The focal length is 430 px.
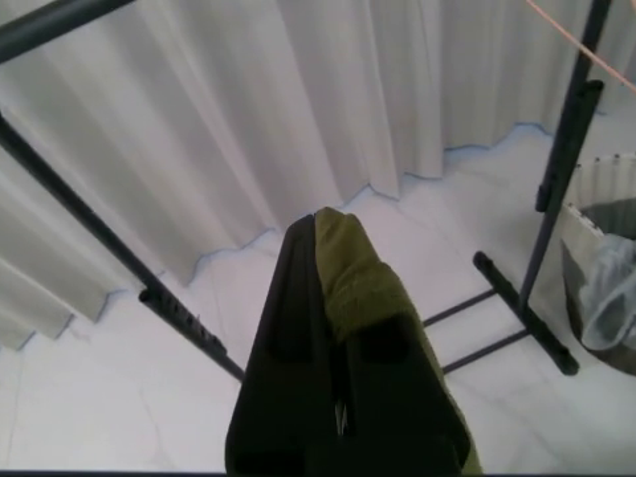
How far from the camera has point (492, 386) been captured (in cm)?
116.0

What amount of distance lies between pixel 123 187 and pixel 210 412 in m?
0.734

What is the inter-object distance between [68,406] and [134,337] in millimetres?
310

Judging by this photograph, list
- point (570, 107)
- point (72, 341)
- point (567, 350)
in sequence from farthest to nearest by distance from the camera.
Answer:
point (72, 341) > point (567, 350) > point (570, 107)

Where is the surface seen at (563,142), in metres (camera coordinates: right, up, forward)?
(0.413, 0.162, 0.755)

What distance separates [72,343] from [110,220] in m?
0.602

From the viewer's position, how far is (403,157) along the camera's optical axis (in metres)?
1.505

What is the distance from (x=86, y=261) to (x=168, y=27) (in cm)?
88.9

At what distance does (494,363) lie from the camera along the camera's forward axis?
1191 mm

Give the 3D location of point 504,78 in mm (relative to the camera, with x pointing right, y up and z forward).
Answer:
(586, 506, 1404)

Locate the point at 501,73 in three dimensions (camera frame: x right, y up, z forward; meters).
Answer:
(0.570, 0.515, 1.384)

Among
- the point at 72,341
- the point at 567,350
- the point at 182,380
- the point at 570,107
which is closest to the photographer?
the point at 570,107

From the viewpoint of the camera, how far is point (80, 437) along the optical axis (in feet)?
4.327

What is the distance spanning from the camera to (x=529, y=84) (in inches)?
58.81

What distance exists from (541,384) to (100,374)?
137.3cm

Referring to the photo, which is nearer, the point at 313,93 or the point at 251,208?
the point at 313,93

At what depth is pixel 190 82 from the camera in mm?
1087

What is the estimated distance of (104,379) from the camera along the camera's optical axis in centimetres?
142.5

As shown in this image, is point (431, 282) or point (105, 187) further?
point (431, 282)

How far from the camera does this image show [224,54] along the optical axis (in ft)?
3.507

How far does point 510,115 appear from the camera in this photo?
1.573 metres

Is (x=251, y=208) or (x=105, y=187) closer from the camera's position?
(x=105, y=187)

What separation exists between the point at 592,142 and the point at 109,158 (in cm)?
158.3
